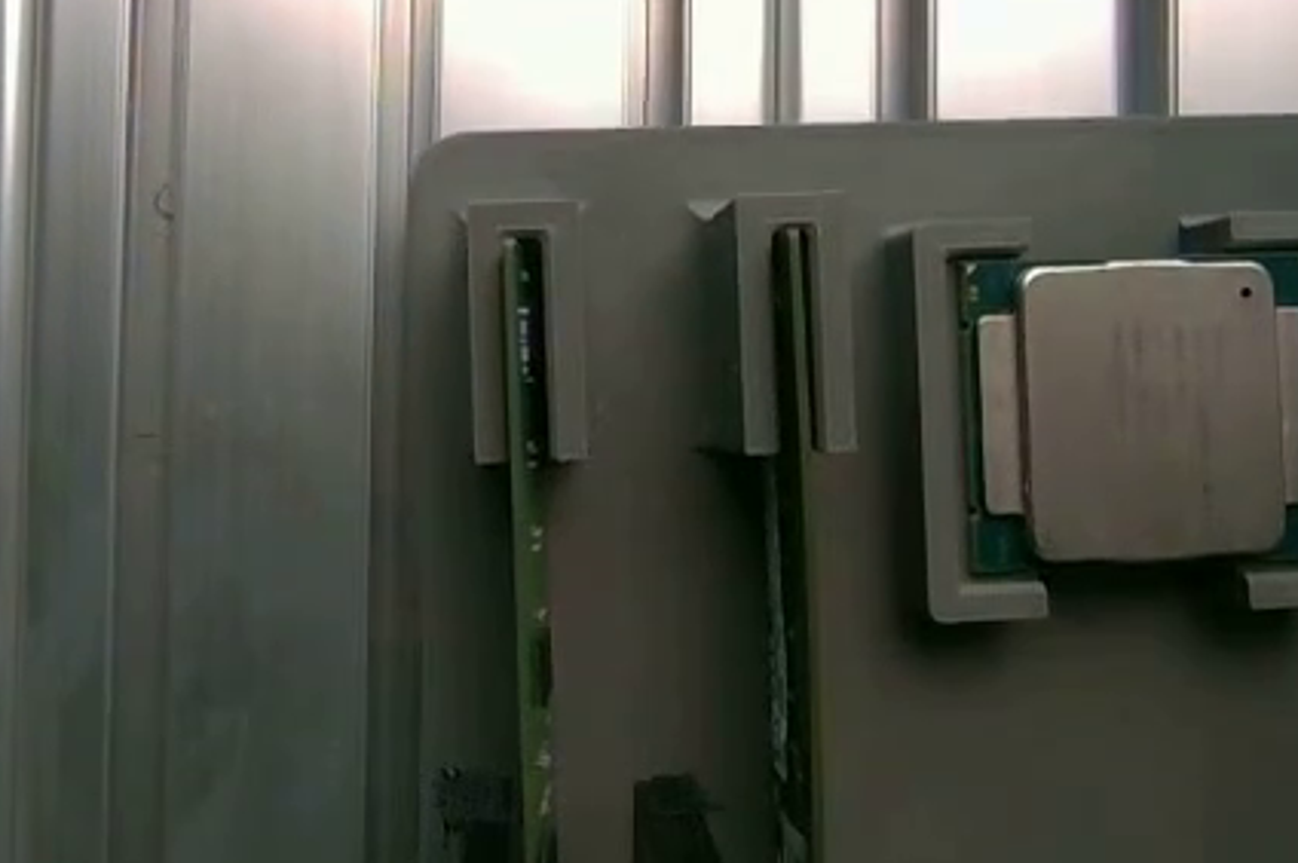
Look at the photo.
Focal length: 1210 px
For a two-finger grasp, how wide is the square silver processor, in inches?
1.5 inches.
I want to know how far the square silver processor is from the camera. Give it in inches.
6.7 inches.
